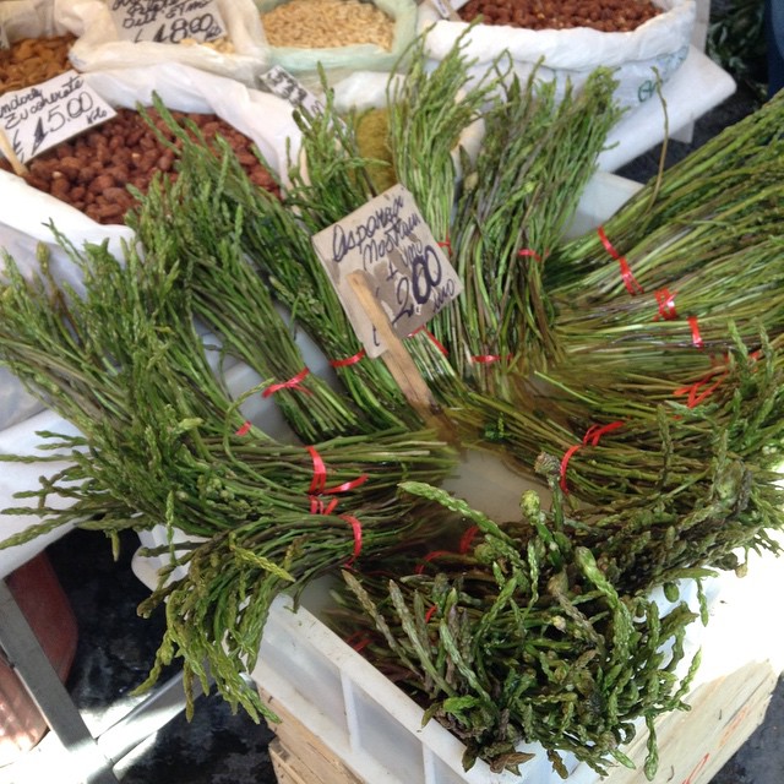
Prompt: Depth to the red ribbon band located at (587, 441), please.
Response: 1.2 m

